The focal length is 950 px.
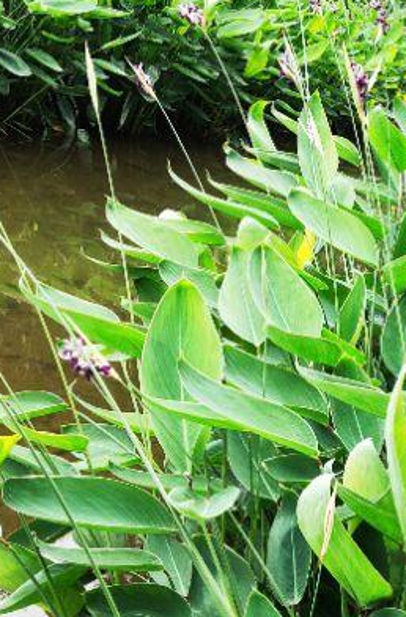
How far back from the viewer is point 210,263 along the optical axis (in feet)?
6.86

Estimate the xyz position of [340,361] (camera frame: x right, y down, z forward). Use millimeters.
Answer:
(214, 82, 1468)

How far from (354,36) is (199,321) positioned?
5.13 meters

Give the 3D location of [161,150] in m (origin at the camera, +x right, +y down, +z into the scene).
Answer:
(-0.22, -0.86, 5.19)

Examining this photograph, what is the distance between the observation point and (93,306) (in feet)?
5.00

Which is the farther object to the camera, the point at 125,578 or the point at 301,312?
the point at 125,578

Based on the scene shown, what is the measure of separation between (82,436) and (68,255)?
2474 mm

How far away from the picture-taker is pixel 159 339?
4.17 ft

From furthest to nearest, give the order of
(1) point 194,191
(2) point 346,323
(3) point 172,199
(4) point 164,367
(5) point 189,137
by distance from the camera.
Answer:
(5) point 189,137
(3) point 172,199
(1) point 194,191
(2) point 346,323
(4) point 164,367

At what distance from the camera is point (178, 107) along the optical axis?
542 centimetres

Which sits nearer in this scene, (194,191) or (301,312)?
(301,312)

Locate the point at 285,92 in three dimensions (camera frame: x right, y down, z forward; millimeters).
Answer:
(487, -1276, 5551)

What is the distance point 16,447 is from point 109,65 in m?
3.20

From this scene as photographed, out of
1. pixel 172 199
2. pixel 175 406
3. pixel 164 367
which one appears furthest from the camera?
pixel 172 199

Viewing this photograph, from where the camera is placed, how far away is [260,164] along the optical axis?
235 centimetres

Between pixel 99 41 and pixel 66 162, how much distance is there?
2.04 feet

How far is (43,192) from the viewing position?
4250 mm

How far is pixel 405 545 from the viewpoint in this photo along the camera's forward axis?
1167 mm

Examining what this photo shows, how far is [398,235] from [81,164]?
294 cm

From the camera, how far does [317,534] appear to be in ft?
3.34

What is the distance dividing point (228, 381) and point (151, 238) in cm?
42

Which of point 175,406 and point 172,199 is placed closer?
point 175,406

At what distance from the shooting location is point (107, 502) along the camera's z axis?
1.18 metres
